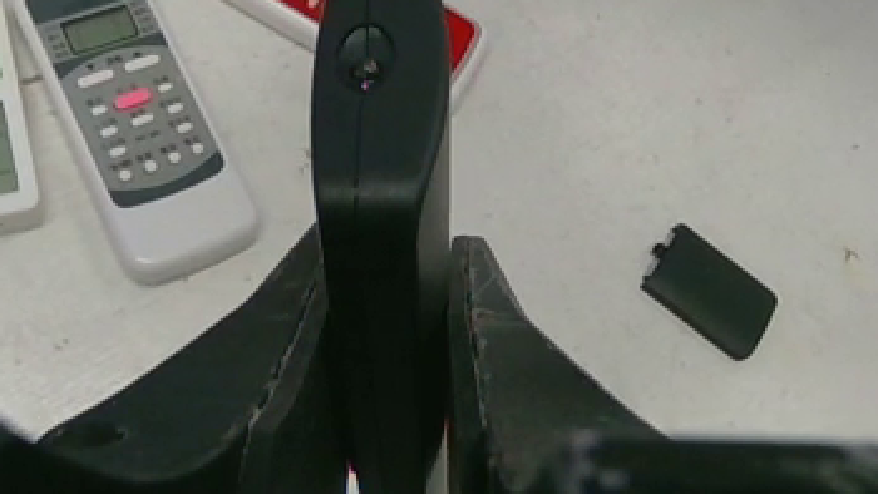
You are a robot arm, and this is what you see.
A ruler laid along the small dark battery cover at (693, 279) would read about 2.4 inches.
